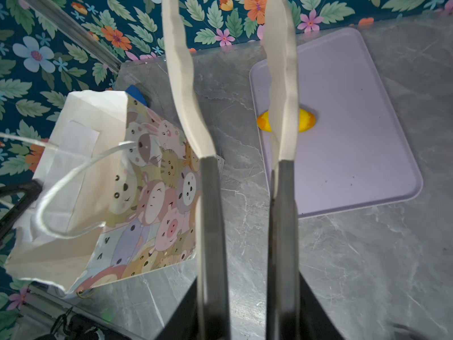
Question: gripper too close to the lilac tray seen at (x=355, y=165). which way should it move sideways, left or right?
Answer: left

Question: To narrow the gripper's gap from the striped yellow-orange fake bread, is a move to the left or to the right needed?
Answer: right

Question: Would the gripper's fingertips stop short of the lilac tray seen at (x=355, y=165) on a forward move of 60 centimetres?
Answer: no

